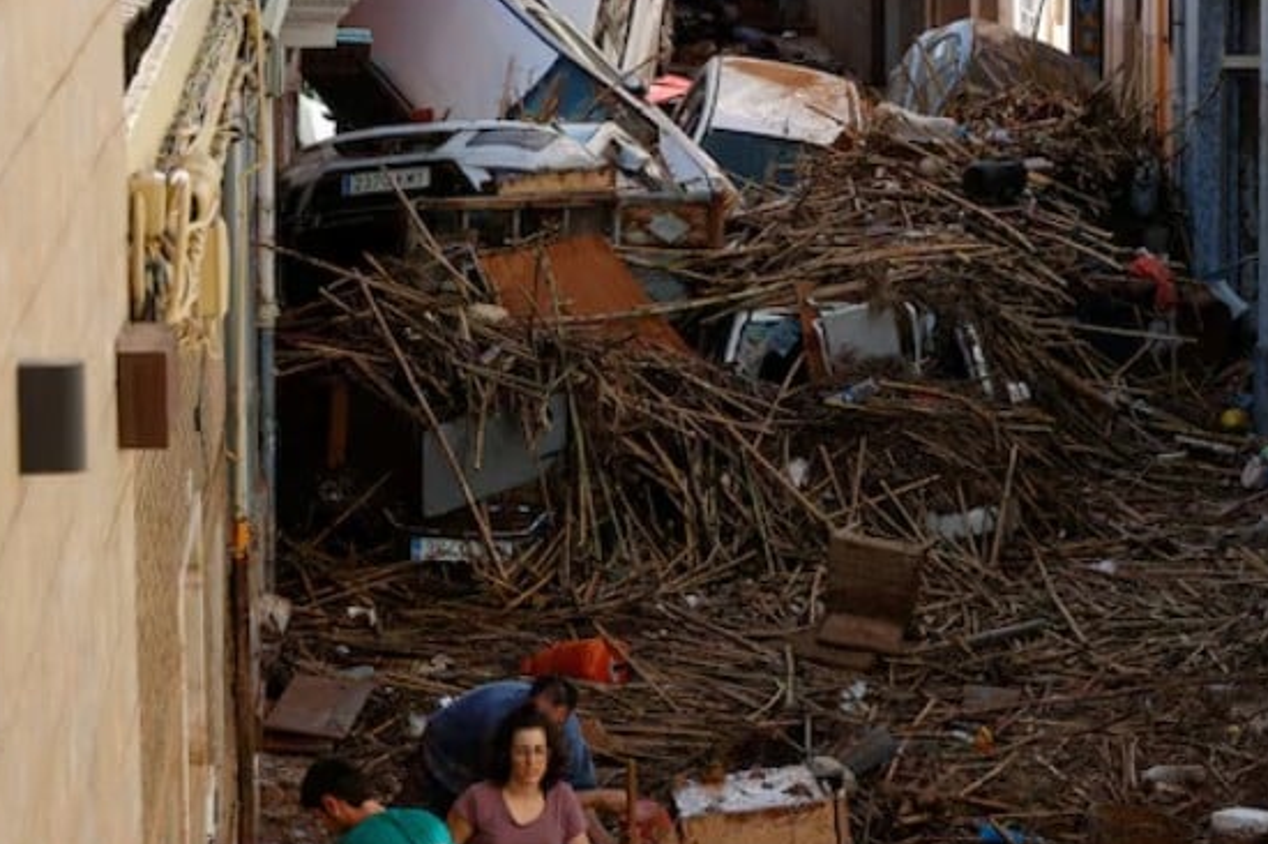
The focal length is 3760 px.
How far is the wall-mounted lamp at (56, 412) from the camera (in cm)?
596.1
